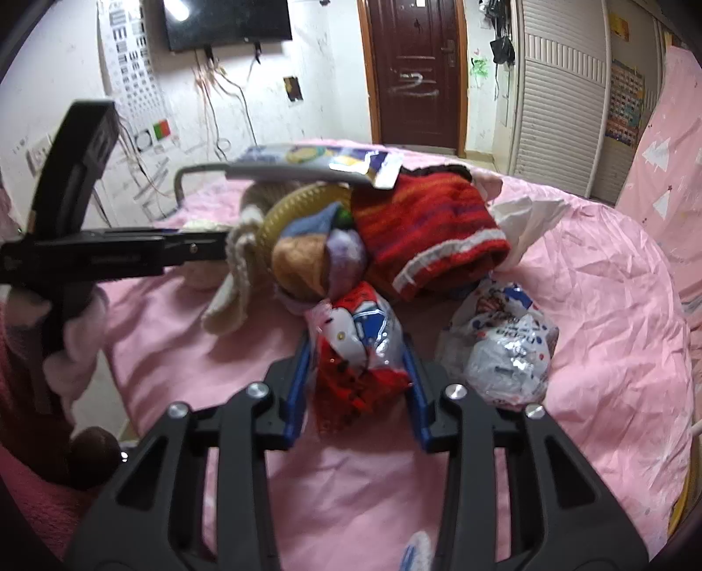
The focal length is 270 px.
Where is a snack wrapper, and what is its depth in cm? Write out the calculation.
Position in the image: (359, 373)
Edge pixels: (312, 364), (402, 345)
Apparent size = √((402 - 312)² + (364 - 345)²) = 92 px
Actual size ≈ 3.4 cm
Distance = focal length · actual size / apparent size = 270 · 3.4 / 92 = 10.0 cm
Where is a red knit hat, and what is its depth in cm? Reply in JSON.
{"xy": [432, 234], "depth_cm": 11.7}
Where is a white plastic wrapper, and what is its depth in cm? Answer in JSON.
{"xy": [498, 344], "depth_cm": 10.4}
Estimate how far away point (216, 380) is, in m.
0.123
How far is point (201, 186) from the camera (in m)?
0.983
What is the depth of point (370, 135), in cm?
239.3
